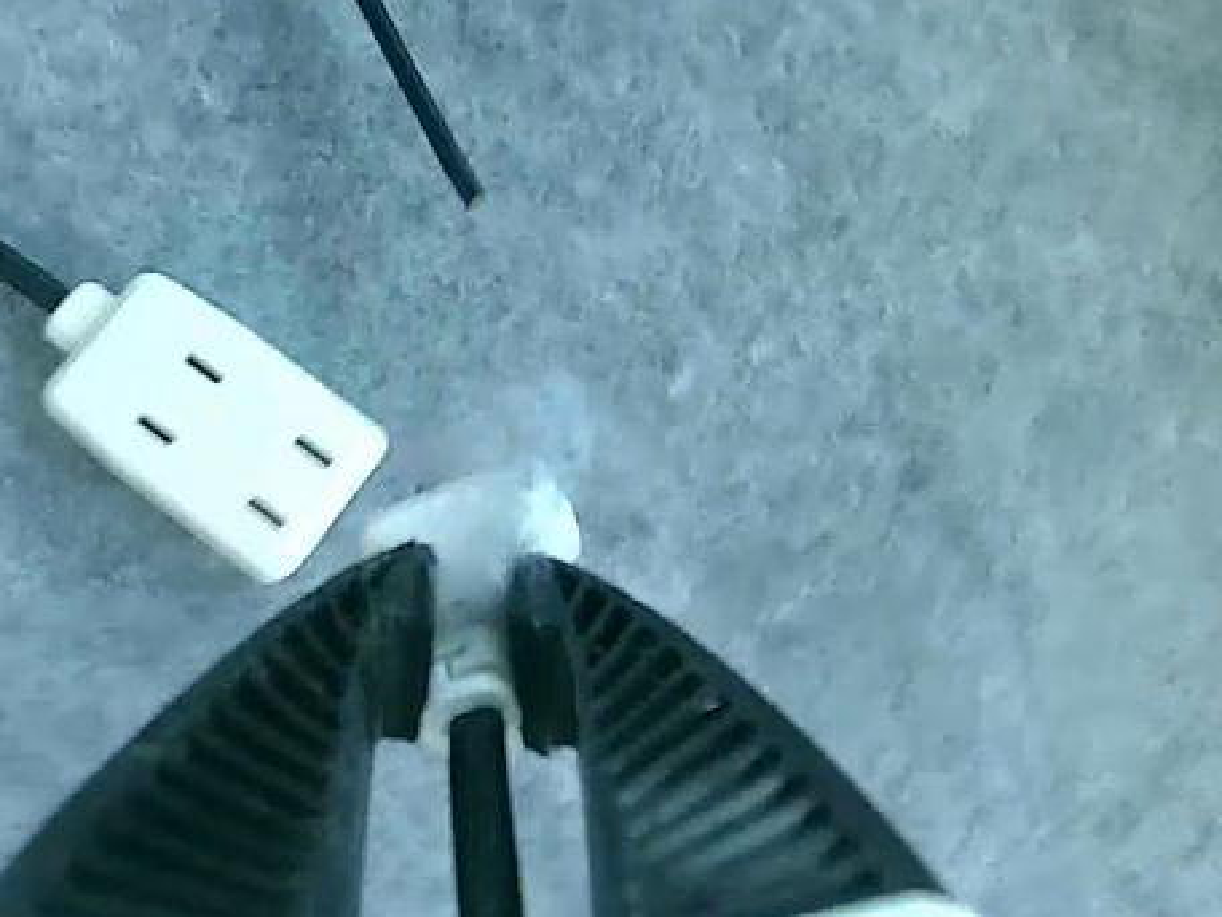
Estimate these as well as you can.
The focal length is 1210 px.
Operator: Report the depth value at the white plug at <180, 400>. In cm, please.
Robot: 19.2 cm
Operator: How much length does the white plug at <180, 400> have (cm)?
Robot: 5.6 cm
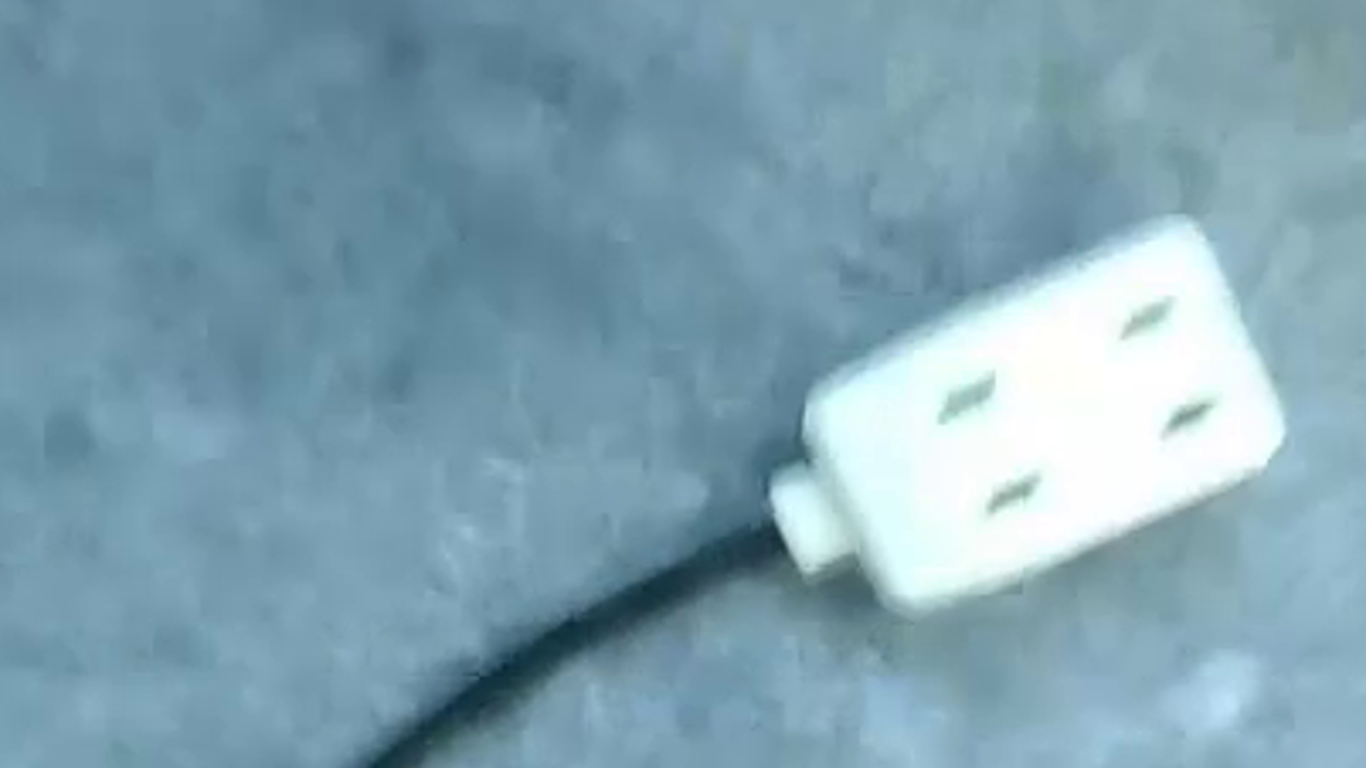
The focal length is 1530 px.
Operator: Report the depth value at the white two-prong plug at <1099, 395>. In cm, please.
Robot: 17.1 cm
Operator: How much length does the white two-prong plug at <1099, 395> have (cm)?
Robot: 5.8 cm
